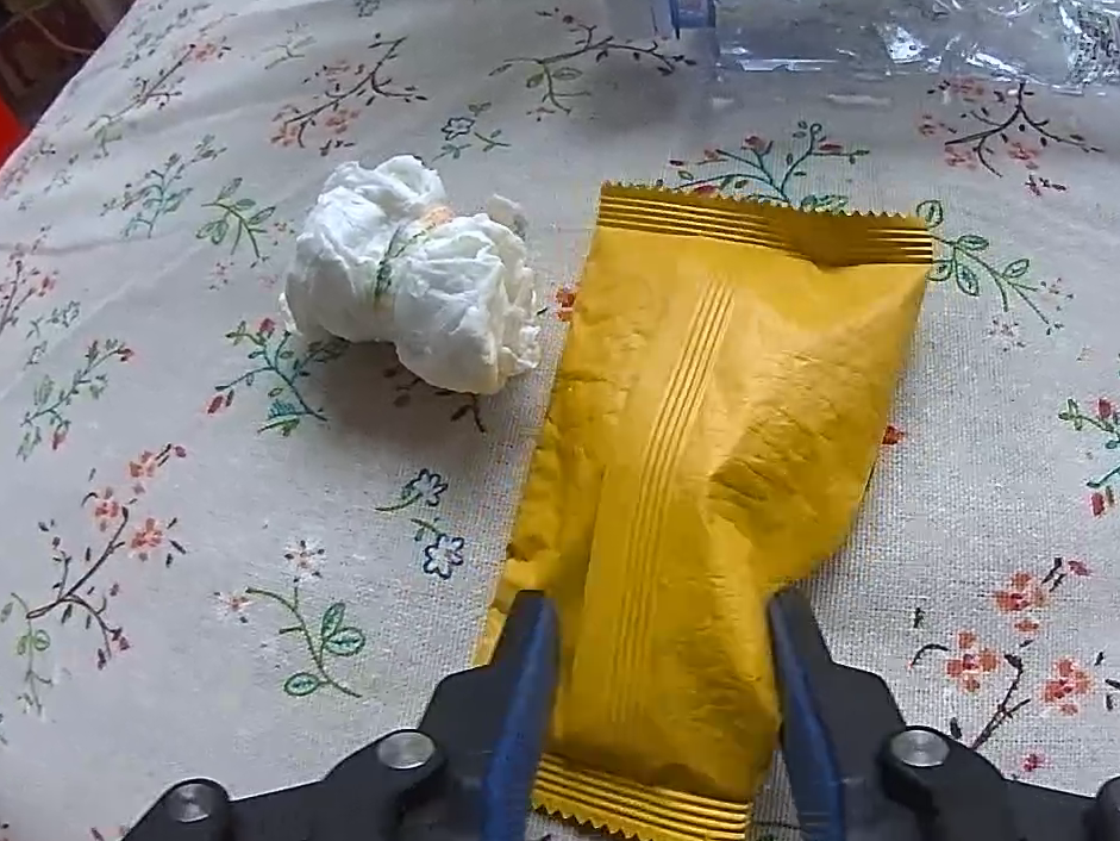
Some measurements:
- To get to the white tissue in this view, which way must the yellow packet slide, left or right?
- Left
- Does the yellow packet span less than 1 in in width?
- No
